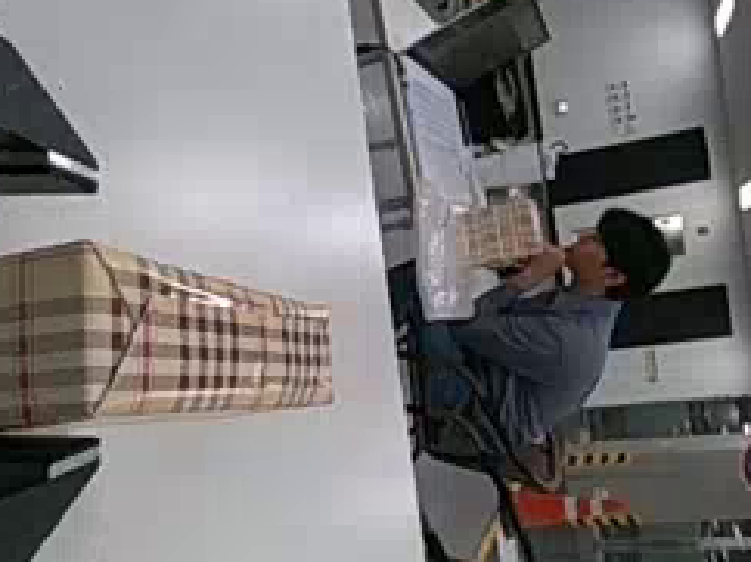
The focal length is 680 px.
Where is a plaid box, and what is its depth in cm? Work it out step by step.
Pixel: (69, 333)
Edge pixels: (64, 247), (77, 420)
Apparent span = √((77 − 64)² + (420 − 247)²) = 173 px
Actual span ≈ 3.0 cm
Depth = focal length × actual span / apparent span = 680 × 3.0 / 173 = 11.8 cm
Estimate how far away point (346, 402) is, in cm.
49.8
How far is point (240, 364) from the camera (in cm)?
15.7
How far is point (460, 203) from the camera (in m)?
1.355
